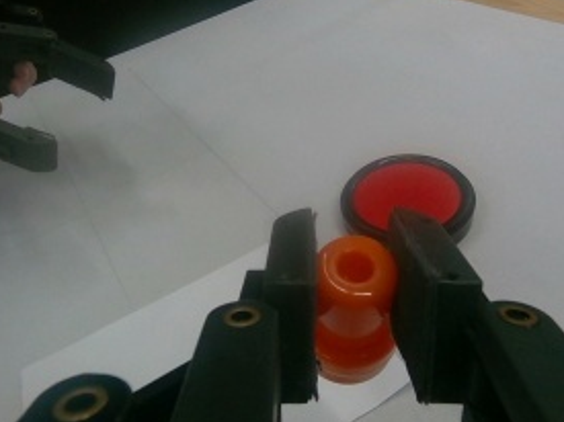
depth from camera for the surface at <343, 142>
Use cm. Spell it out.
Answer: Thirty centimetres.
depth from camera for the surface at <384, 7>
Use cm. Spell it out.
Answer: Forty-five centimetres.
depth from camera for the disc seen at <407, 195>
Use cm. Spell it out.
Answer: Twenty-three centimetres.
depth from camera for the surface at <552, 259>
Use cm. Spell it out.
Answer: Twenty centimetres.
depth from camera for the surface at <554, 50>
Use cm. Spell it out.
Answer: Thirty-three centimetres.
depth from camera for the surface at <154, 3>
Use cm. Spell it out.
Answer: Fifty-three centimetres.
What's the depth to the surface at <421, 169>, in cm? Spell it out.
Answer: Twenty-four centimetres.
i need the depth for the surface at <193, 212>
Use cm. Spell it out.
Answer: Twenty-eight centimetres.
